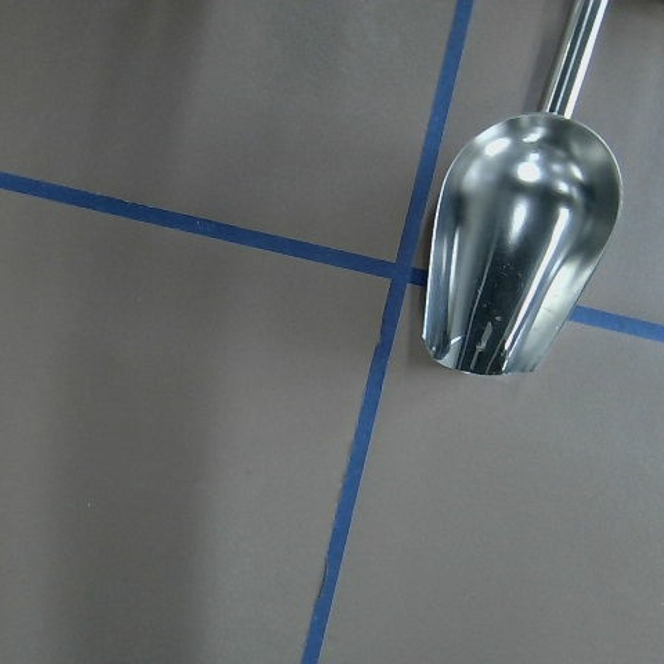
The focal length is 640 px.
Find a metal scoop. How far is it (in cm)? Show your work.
Location: (519, 263)
Endpoints: (456, 154), (616, 220)
Apparent span = sqrt((616 - 456)^2 + (220 - 154)^2) = 173 px
Actual span ≈ 9.3 cm
Depth = focal length * actual span / apparent span = 640 * 9.3 / 173 = 34.4 cm
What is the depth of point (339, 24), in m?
0.38
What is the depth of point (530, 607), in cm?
39.3
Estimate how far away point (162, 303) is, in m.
0.38
